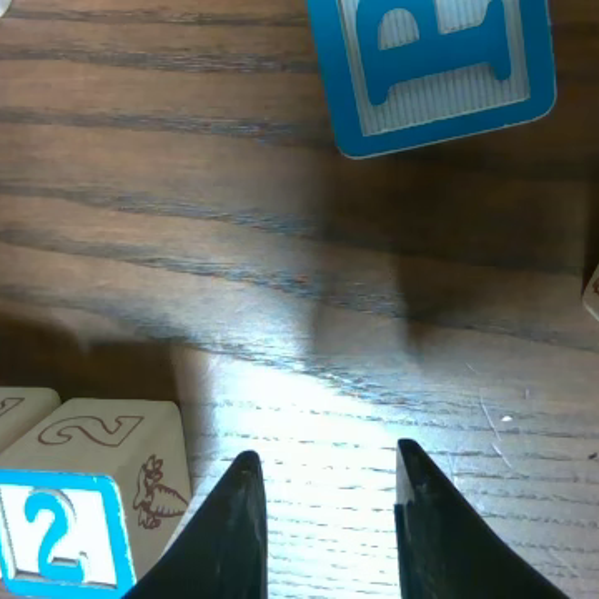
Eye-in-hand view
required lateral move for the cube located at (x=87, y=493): Left
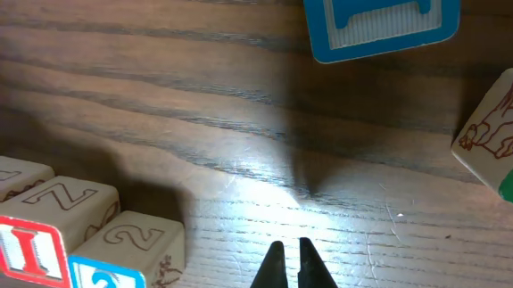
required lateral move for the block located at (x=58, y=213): Left
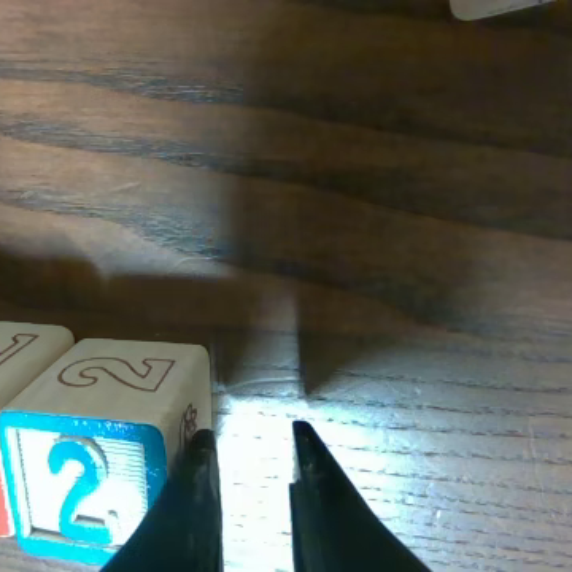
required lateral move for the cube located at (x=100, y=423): Left
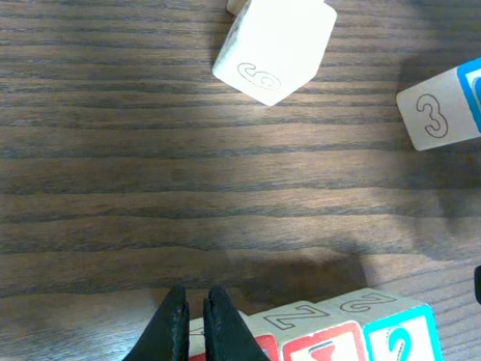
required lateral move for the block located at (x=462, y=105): Right
